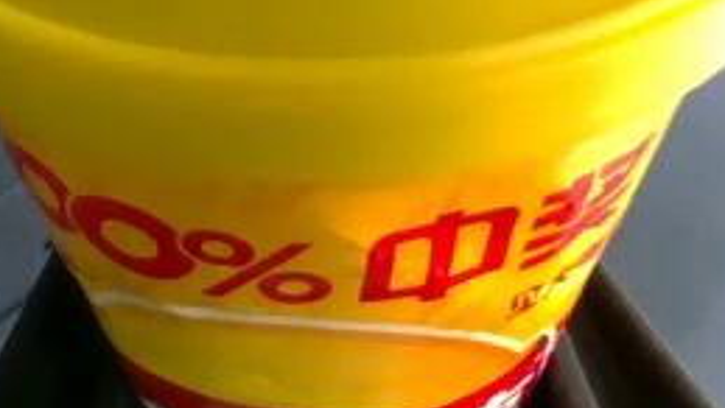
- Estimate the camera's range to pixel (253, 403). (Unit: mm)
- Roughly 74 mm from the viewpoint.
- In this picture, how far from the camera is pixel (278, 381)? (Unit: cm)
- 7 cm or so.
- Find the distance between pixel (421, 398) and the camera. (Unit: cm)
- Pixel (421, 398) sits about 8 cm away.
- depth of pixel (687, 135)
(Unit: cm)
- Its depth is about 37 cm.
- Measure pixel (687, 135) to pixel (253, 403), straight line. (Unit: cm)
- Approximately 32 cm.
